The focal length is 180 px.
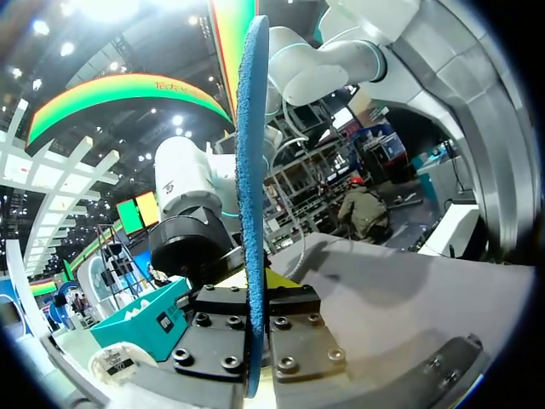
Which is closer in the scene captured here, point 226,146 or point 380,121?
point 226,146

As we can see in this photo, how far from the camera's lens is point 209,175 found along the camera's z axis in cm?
28.4

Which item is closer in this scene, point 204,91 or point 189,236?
point 189,236

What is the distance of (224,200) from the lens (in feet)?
1.065

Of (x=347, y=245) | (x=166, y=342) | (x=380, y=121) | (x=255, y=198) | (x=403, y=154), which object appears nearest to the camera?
(x=255, y=198)

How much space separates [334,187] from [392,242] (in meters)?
1.183

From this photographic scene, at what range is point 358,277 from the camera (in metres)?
0.321

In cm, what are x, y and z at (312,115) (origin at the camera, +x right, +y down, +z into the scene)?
(69.9, -132.3, 241.0)

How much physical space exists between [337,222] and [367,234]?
513mm

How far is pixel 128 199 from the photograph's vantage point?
572.2cm

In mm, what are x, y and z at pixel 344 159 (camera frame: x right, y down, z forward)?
(1153, -650, 2431)

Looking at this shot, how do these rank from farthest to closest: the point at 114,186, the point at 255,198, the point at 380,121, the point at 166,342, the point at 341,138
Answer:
the point at 114,186
the point at 380,121
the point at 341,138
the point at 166,342
the point at 255,198

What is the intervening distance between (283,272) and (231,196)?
397 mm

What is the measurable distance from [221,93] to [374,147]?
4779mm

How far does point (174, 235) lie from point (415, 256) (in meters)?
0.386

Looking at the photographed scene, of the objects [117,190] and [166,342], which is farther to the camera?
[117,190]

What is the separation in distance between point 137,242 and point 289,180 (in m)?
6.339

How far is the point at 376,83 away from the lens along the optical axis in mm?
338

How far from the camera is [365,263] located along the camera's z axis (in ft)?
1.149

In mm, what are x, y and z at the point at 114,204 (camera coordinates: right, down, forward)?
(-6349, 42, 5576)

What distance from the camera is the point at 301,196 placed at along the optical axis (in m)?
2.432

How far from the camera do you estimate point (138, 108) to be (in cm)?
350.4

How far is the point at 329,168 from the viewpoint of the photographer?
2.495 meters
